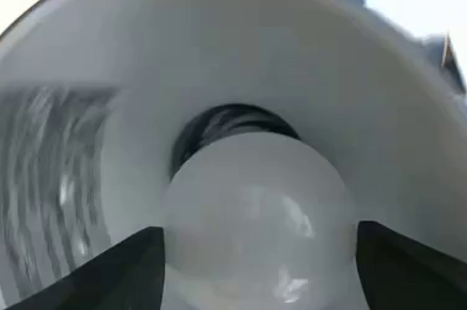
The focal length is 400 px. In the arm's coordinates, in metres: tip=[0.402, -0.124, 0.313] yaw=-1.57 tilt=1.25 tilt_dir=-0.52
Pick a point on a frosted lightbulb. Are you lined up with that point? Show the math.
Frosted lightbulb: pixel (255, 213)
Spot straight below the gripper: (264, 238)
Offset right in the image: about -0.010 m
Offset up in the image: about 0.002 m
Image right, in the arm's axes = (cos(yaw), sin(yaw)) = (cos(-1.57), sin(-1.57)) = (0.001, -1.000)
Image up, in the arm's axes = (-sin(yaw), cos(yaw)) = (1.000, 0.001)
Move = offset right * image right + offset up * image up = -0.010 * (0.001, -1.000) + 0.002 * (1.000, 0.001) = (0.002, 0.010) m
Goal = tip + move = (0.402, -0.124) + (0.002, 0.010) = (0.404, -0.114) m
Distance to move = sqrt(0.002^2 + 0.010^2) = 0.010 m
Lined up (within 0.02 m)? 0.010 < 0.02, so yes
